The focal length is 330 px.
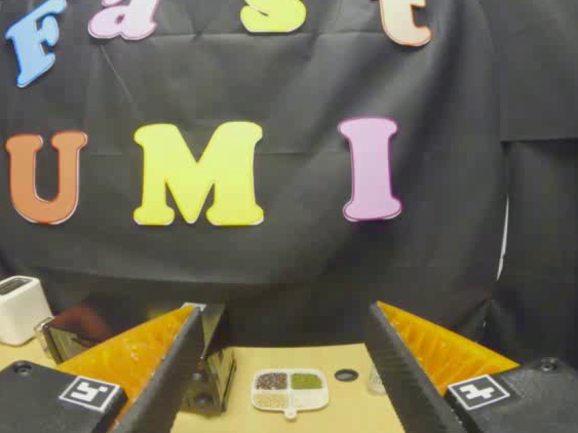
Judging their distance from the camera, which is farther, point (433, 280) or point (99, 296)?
point (433, 280)

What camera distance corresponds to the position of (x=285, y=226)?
0.868 meters

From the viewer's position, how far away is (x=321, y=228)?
2.842 feet

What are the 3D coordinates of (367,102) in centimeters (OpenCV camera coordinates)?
(21.4, -35.2, 83.1)

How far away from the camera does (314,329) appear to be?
0.903 m

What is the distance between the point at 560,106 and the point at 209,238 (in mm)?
1059

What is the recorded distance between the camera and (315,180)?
85.8 cm

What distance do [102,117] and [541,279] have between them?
1.381 metres

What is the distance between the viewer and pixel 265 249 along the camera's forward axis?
870 millimetres

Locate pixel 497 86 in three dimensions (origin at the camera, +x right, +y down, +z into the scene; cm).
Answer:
(67.9, -45.7, 82.8)

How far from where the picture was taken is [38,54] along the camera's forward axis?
0.708m

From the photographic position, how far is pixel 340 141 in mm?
847

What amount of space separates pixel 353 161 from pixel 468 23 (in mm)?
711

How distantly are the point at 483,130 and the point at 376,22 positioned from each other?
0.501 metres

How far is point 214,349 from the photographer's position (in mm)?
543

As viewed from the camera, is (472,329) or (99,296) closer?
(99,296)

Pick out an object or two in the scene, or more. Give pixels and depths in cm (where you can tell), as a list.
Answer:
- white toaster [12, 308]
- toaster oven [212, 366]: 50.9 cm
